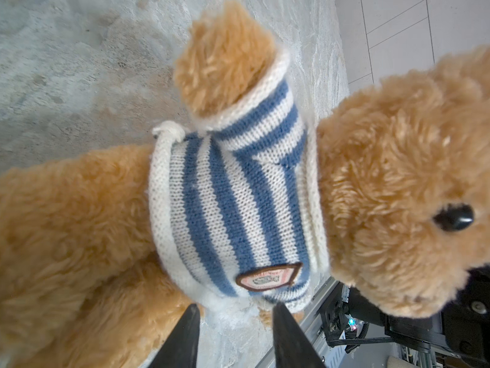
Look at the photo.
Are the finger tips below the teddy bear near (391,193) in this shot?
Yes.

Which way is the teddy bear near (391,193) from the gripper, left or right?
Easy: right.

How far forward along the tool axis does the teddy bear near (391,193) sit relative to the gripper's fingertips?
Something like 15mm.

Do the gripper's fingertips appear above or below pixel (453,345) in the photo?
The gripper's fingertips appear above pixel (453,345) in the photo.

